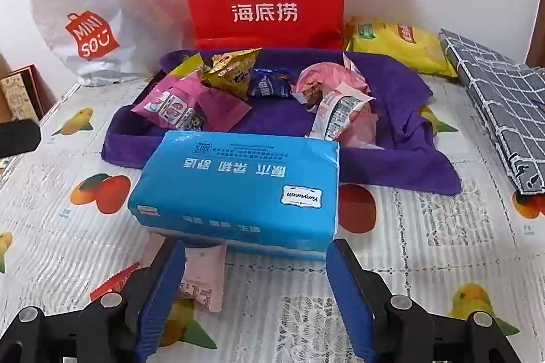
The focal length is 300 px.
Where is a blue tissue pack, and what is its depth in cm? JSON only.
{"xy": [261, 193], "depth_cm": 19.9}
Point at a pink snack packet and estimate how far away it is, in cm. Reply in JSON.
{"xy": [178, 102], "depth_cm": 28.8}
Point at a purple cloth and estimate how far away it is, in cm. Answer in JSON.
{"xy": [410, 163], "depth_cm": 23.8}
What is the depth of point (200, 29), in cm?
41.5
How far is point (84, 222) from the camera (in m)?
0.269
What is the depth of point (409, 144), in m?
0.257
